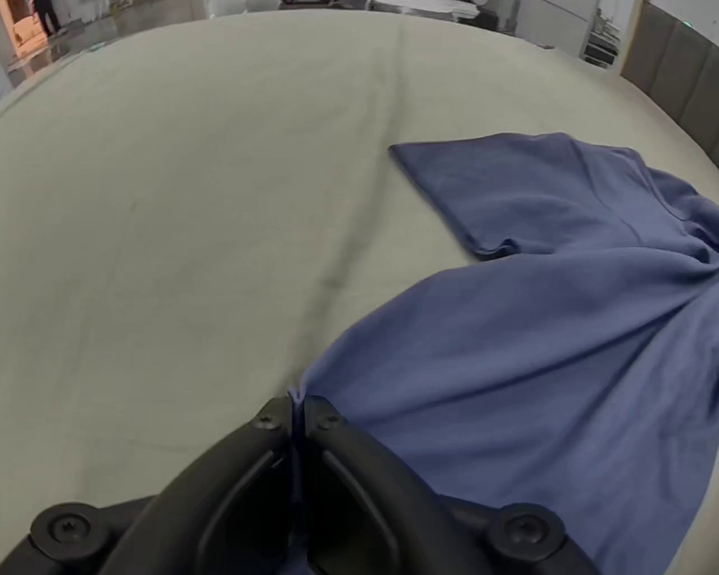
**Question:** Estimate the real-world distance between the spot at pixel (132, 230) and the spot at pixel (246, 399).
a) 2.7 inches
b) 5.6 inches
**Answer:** b) 5.6 inches

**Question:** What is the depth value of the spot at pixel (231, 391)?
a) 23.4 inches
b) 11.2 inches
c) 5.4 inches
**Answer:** c) 5.4 inches

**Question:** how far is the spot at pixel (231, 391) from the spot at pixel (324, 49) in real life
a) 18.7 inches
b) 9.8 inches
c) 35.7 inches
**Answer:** a) 18.7 inches

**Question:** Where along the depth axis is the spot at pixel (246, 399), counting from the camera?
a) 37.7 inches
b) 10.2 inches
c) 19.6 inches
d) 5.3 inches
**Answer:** d) 5.3 inches

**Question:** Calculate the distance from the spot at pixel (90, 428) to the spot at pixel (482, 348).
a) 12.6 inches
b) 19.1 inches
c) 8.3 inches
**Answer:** c) 8.3 inches

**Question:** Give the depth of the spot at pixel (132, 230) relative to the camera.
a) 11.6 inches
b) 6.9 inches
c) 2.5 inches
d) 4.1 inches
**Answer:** b) 6.9 inches

